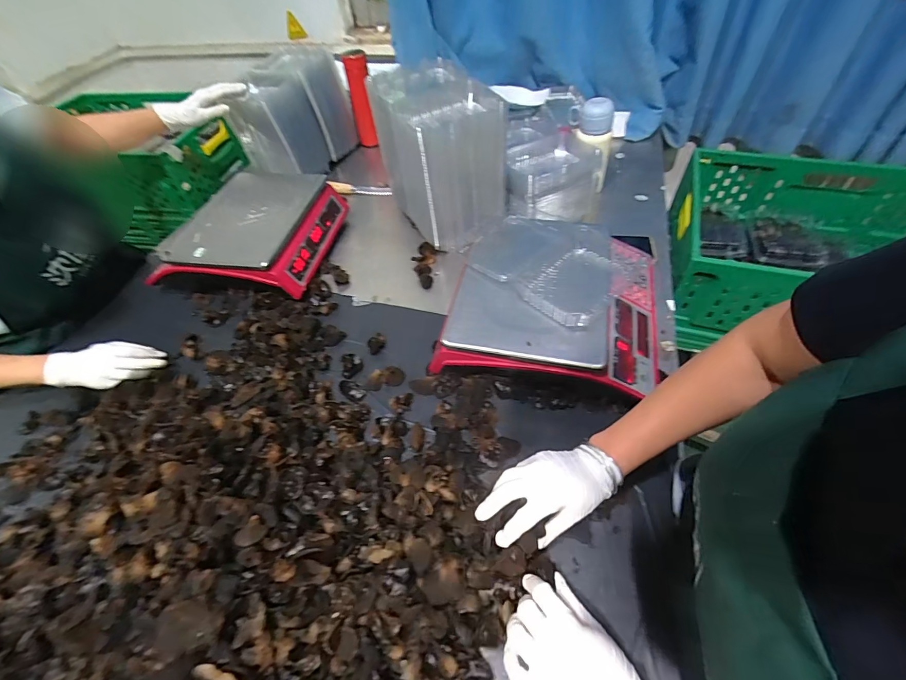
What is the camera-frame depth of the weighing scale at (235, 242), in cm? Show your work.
Edges: (146, 283), (348, 205)
Physical size across the view ≈ 47.0 cm
Size in pixels = √((348 - 146)² + (283 - 205)²) = 217 px
Focal length ≈ 390 px
Depth = focal length · physical size / size in pixels = 390 · 47.0 / 217 = 84.5 cm
